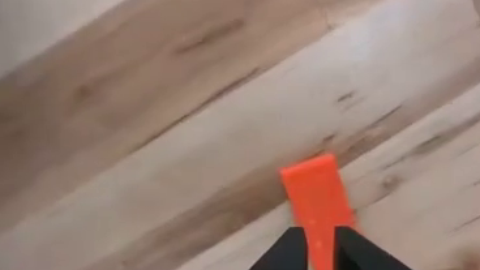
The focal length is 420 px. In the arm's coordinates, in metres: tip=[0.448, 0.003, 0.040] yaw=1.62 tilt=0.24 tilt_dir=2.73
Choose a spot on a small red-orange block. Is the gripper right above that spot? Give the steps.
Small red-orange block: at (316, 204)
Going straight down, the gripper lands at: (301, 209)
Error right in the picture ~ 0.006 m
Error up in the picture ~ 0.002 m
Picture right, in the arm's axes = (cos(yaw), sin(yaw)) = (cos(1.62), sin(1.62)) = (-0.049, 0.999)
Picture up, in the arm's axes = (-sin(yaw), cos(yaw)) = (-0.999, -0.049)
Move = error right * picture right + error up * picture up = 0.006 * (-0.049, 0.999) + 0.002 * (-0.999, -0.049) = (-0.002, 0.006) m
Target = tip + move = (0.448, 0.003) + (-0.002, 0.006) = (0.446, 0.009) m
Length of the move = sqrt((-0.002)**2 + 0.006**2) = 0.006 m
Lined up (within 0.02 m)? 0.006 < 0.02, so yes
